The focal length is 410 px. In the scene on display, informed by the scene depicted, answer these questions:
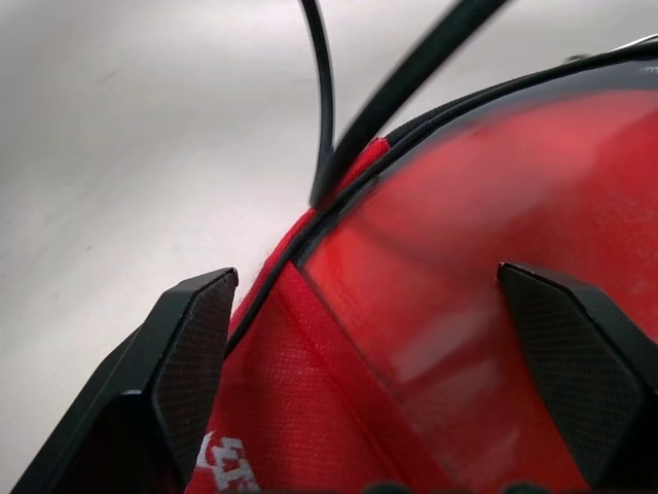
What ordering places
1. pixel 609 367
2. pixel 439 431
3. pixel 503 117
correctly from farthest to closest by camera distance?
pixel 503 117
pixel 439 431
pixel 609 367

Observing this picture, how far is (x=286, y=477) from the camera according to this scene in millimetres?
98

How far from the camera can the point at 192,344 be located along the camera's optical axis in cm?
7.3

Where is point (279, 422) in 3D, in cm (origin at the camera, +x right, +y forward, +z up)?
(-1.1, 9.5, -4.1)

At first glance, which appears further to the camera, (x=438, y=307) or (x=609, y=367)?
(x=438, y=307)

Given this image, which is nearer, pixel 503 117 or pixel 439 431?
pixel 439 431

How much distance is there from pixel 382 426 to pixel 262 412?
0.028 meters

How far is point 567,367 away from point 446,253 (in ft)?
0.133

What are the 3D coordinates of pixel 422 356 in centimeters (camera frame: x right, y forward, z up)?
(2.4, 9.7, -2.6)

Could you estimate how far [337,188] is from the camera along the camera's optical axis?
114mm

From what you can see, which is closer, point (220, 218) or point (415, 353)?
point (415, 353)

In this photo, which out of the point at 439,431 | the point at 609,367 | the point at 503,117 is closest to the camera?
the point at 609,367

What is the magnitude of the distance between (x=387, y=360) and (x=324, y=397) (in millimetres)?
17

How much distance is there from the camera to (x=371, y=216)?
114mm

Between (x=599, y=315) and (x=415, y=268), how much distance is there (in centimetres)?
4.5

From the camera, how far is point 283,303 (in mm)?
114

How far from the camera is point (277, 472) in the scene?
3.89 inches

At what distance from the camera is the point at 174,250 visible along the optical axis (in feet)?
0.461

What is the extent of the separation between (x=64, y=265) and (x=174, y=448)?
0.113 meters

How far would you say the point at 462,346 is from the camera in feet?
0.319

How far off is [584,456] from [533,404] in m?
0.017

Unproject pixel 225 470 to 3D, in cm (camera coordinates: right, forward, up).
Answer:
(-2.4, 9.7, -5.4)

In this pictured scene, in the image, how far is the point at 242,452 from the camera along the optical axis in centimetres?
10.0
